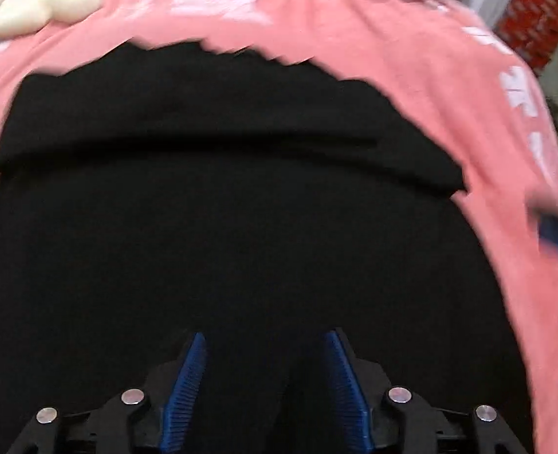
What's the length of the vector from the spot at [113, 306] to the spot at [39, 376] (centimeters)? Leave out the unit.
5.2
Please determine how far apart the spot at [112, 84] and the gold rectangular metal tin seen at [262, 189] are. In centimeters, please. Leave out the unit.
Not in the image.
How far away does the spot at [80, 335] sit from the point where this was shot (centimeters)? Leave out the unit.
11.0
What's the camera depth reading for the black garment seen at [226, 237] (centimeters)? Leave out the unit.
16.1
